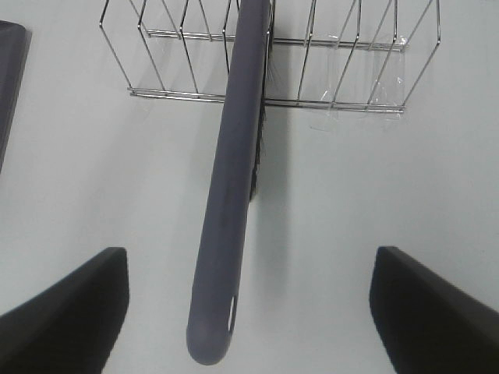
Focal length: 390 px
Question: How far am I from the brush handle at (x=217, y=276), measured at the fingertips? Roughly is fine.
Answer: 118 millimetres

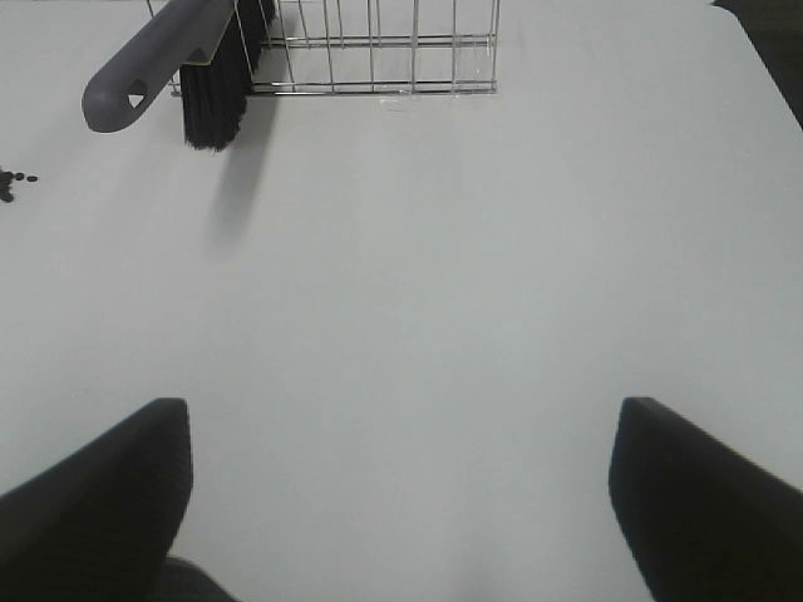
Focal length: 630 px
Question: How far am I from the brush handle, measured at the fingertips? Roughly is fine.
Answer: 408 millimetres

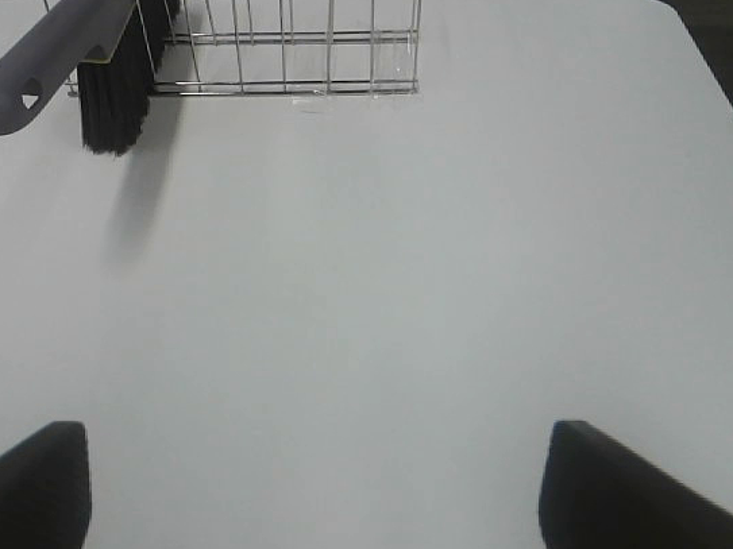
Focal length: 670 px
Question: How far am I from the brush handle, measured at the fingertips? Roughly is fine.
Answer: 408 millimetres

